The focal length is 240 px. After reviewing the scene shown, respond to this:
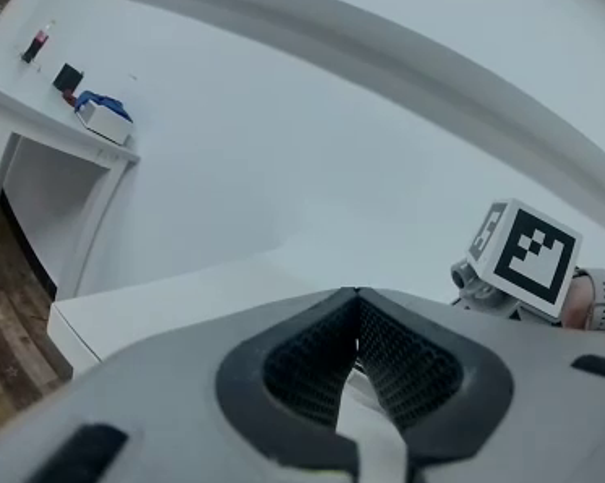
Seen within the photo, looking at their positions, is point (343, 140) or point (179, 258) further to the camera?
point (179, 258)

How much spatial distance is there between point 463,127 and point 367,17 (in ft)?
1.535

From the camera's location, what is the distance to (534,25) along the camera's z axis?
36.9 centimetres

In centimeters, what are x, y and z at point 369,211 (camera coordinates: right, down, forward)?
(18.6, -8.0, 67.3)

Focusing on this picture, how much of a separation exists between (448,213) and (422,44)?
0.518 meters

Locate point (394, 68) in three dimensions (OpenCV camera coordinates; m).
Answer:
(0.291, -0.558, 0.624)

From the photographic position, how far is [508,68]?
417 millimetres

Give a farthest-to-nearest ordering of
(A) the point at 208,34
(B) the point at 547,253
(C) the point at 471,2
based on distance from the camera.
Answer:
(A) the point at 208,34
(C) the point at 471,2
(B) the point at 547,253

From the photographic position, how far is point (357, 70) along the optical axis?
646mm

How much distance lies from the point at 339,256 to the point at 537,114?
753mm

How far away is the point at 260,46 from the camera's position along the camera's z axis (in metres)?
0.697

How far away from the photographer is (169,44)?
76.2 centimetres

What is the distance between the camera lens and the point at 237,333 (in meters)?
0.086

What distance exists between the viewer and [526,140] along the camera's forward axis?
1.844ft

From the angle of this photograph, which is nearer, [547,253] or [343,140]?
[547,253]

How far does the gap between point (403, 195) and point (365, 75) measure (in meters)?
0.416

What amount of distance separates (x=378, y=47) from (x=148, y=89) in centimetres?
88.3

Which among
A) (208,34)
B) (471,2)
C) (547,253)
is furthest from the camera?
(208,34)

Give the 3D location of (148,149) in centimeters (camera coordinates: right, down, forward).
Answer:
(-55.5, -28.6, 78.2)

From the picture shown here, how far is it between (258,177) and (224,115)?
0.248m

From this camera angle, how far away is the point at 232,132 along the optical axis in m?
0.727

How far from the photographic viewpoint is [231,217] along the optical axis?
741 millimetres

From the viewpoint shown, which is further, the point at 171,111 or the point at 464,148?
the point at 171,111
